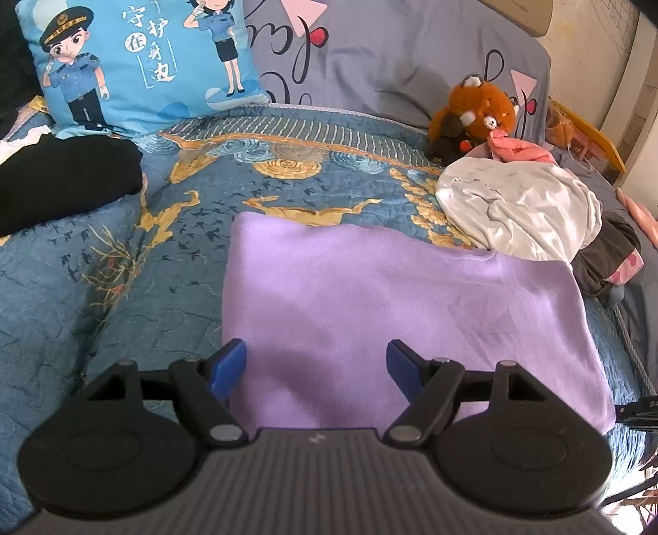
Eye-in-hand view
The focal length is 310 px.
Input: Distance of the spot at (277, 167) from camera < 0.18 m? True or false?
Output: False.
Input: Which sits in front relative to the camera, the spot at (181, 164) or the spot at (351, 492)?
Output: The spot at (351, 492).
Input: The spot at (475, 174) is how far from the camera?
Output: ~0.487 m.
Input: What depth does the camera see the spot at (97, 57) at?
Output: ~0.285 m.
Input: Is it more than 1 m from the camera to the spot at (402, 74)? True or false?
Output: False.
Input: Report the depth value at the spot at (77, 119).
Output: ~0.326 m.
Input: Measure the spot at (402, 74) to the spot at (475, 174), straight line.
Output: ~0.298 m.
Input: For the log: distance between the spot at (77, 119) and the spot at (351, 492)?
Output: ~0.549 m.
